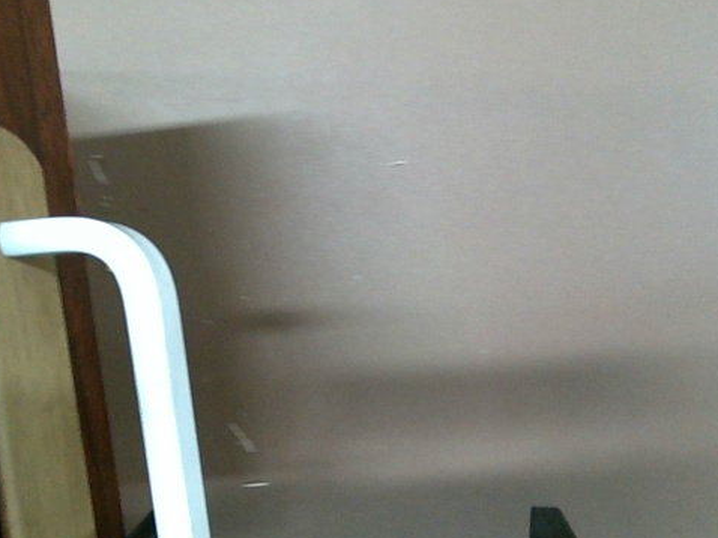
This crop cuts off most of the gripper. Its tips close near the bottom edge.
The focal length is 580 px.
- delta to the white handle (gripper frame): left by 0.05 metres; up by 0.07 metres; back by 0.03 metres
